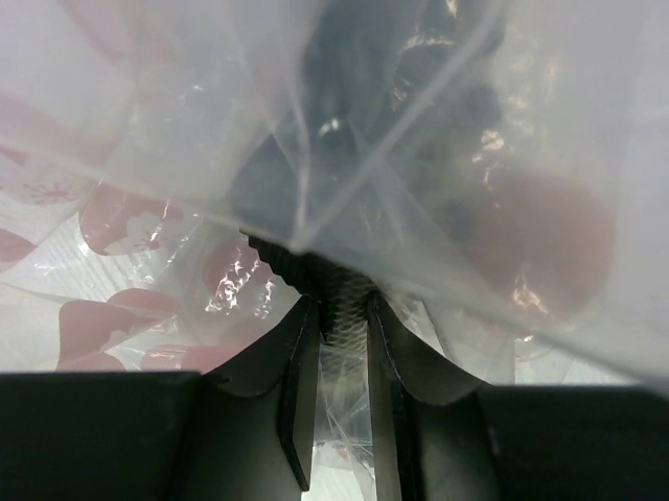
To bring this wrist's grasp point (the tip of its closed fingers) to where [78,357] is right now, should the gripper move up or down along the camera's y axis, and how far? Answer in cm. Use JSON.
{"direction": "down", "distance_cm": 2.0}

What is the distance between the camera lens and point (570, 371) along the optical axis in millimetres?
173

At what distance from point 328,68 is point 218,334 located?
9.9cm

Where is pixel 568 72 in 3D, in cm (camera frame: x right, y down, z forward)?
(7.7, -6.0, 13.5)

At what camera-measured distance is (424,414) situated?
0.105 ft

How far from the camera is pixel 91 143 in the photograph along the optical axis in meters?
0.129

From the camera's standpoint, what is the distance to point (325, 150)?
0.447 ft

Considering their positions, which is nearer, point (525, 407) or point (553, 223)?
point (525, 407)

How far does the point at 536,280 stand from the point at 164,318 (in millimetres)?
141

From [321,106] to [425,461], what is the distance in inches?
4.71

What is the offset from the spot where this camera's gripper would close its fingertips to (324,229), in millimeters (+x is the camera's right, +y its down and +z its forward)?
(-6, -27, -8)

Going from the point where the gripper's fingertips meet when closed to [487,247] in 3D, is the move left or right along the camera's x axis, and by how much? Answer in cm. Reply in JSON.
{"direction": "right", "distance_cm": 5.4}

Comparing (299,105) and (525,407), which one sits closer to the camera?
(525,407)

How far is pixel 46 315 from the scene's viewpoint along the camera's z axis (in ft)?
0.462

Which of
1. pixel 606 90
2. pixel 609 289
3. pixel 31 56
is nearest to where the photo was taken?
pixel 31 56

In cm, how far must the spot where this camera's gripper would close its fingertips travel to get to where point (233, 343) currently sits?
4.3

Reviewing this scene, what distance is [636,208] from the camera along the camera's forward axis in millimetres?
158

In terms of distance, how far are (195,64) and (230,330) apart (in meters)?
0.090

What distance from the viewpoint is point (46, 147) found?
0.126 metres

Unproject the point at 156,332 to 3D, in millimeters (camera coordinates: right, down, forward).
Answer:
(-66, 29, 146)

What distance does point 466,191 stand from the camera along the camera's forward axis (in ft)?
0.477

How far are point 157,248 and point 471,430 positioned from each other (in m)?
0.129

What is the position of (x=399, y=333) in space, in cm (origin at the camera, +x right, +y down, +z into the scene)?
(1.5, 2.0, 10.0)

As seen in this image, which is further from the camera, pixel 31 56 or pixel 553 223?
pixel 553 223

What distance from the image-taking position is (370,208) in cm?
14.4

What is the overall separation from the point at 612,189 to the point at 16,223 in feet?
0.688

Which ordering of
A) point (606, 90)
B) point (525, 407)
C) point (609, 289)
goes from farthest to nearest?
point (609, 289) > point (606, 90) > point (525, 407)
